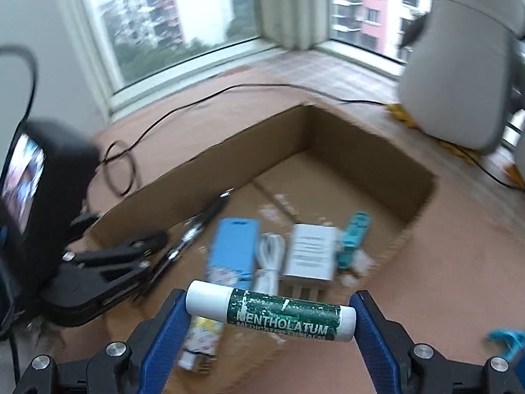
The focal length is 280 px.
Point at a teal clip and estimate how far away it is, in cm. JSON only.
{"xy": [354, 234], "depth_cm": 21.8}
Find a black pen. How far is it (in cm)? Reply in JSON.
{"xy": [195, 226], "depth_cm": 25.4}
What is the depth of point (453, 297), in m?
0.204
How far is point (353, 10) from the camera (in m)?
0.445
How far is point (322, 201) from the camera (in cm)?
27.3
